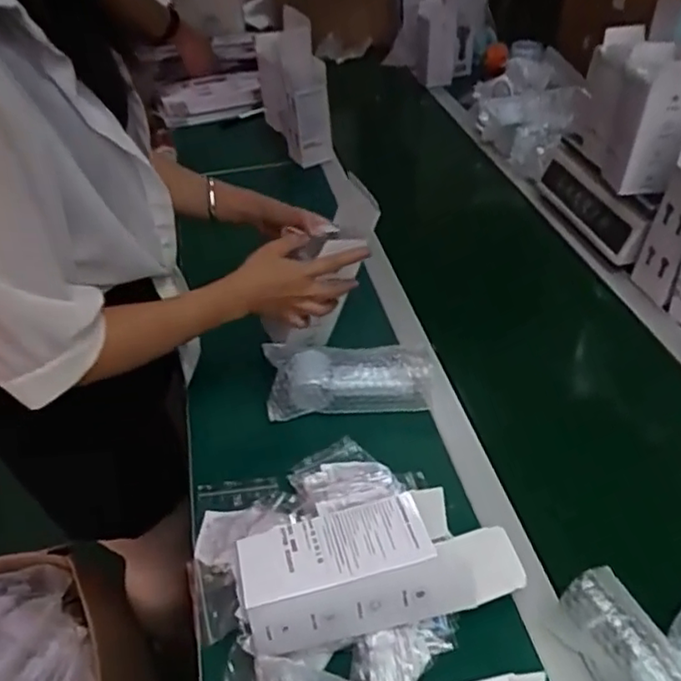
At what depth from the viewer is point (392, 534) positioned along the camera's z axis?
21.52 inches

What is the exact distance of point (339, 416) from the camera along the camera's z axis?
778 millimetres

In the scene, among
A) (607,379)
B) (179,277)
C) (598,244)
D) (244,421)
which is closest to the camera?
(179,277)

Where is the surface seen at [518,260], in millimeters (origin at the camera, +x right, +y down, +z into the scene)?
(342, -153, 1207)

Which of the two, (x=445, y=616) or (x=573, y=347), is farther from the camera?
(x=573, y=347)

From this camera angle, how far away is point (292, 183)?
1351mm

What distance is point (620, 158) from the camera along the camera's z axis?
3.004 ft

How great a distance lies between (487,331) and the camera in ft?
4.116

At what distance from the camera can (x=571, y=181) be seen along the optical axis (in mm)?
1065

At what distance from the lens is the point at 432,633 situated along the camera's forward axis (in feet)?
1.843

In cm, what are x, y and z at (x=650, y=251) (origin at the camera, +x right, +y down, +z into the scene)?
(44.6, -12.8, 90.2)

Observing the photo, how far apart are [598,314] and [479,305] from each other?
23.1 cm

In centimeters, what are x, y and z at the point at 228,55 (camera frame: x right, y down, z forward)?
(-29.9, -75.8, 167.1)

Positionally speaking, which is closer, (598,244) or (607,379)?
(598,244)

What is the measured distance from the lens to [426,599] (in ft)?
1.759

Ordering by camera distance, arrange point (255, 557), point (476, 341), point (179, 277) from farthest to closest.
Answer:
point (476, 341), point (179, 277), point (255, 557)

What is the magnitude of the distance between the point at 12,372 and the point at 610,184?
84.1 centimetres

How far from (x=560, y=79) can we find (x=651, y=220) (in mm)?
599

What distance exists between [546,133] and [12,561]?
1.201 m

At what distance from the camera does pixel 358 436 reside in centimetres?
78.6

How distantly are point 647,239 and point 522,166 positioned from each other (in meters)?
0.367

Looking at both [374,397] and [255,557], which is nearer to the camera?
[255,557]

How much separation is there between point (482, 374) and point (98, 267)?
0.840 metres
